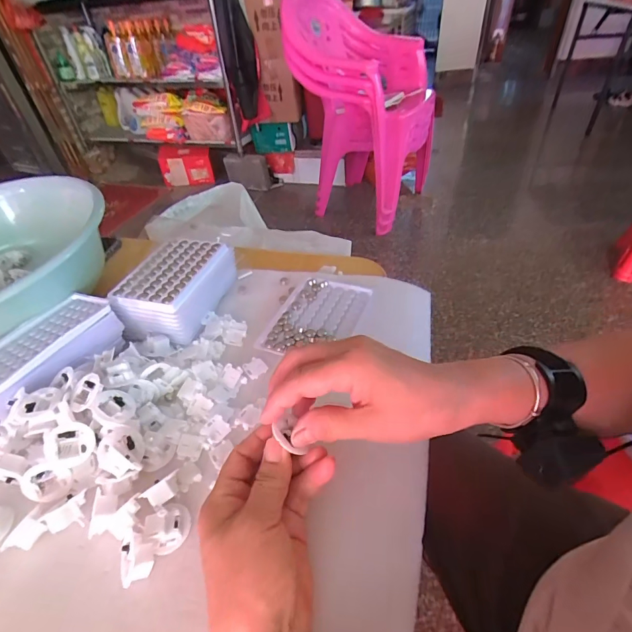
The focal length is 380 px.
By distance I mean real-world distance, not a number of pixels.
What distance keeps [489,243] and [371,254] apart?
21.07 inches

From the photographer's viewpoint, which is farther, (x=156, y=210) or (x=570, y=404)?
(x=156, y=210)

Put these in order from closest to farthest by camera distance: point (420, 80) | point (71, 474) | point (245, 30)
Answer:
1. point (71, 474)
2. point (420, 80)
3. point (245, 30)

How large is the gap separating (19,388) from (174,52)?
269.7cm

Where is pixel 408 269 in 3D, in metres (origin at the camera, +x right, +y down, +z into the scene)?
(0.407, -0.206, 1.666)

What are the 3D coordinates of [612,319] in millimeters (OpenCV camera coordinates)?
(1093, 14, 1394)

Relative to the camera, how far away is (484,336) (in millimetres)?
1335

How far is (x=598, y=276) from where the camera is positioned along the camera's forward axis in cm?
155.4

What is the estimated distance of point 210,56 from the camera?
2.247 m

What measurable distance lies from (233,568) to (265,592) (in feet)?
0.067

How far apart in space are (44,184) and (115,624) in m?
0.529

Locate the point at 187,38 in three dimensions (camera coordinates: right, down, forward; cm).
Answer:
(-78.9, -170.3, 232.0)

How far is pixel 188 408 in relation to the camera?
343 mm

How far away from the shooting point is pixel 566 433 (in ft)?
0.916

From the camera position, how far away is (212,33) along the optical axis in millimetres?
2245

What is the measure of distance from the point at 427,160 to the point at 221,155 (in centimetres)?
140.5

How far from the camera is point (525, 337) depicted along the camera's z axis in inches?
51.60

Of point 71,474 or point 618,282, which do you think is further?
point 618,282

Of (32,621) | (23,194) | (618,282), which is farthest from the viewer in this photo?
(618,282)

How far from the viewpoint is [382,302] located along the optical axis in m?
0.447

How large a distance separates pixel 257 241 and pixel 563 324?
1221mm

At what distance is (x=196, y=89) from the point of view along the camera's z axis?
2.433 metres
